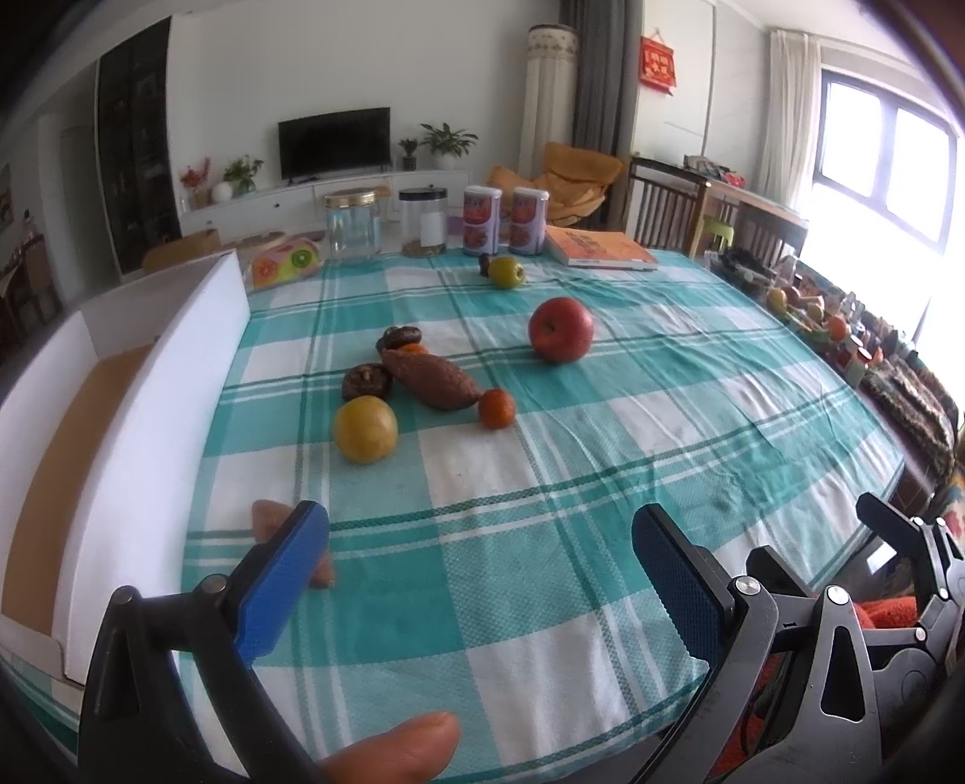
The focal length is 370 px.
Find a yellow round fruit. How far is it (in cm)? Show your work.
Location: (367, 428)
Edge pixels: (350, 400), (380, 459)
Apparent span = sqrt((380 - 350)^2 + (459 - 400)^2) = 66 px
True span ≈ 4.7 cm
Depth = focal length * true span / apparent span = 370 * 4.7 / 66 = 26.3 cm
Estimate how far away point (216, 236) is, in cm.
209.1
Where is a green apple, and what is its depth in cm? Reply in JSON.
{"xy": [507, 273], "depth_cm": 49.2}
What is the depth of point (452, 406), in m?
0.309
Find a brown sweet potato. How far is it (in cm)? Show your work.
Location: (440, 385)
Edge pixels: (416, 397), (442, 357)
Apparent span = sqrt((442 - 416)^2 + (397 - 357)^2) = 48 px
True span ≈ 3.9 cm
Depth = focal length * true span / apparent span = 370 * 3.9 / 48 = 30.1 cm
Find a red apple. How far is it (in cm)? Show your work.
Location: (561, 325)
Edge pixels: (528, 330), (593, 330)
Apparent span = 593 - 528 = 65 px
True span ≈ 6.4 cm
Depth = focal length * true span / apparent span = 370 * 6.4 / 65 = 36.4 cm
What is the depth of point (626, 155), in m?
1.978
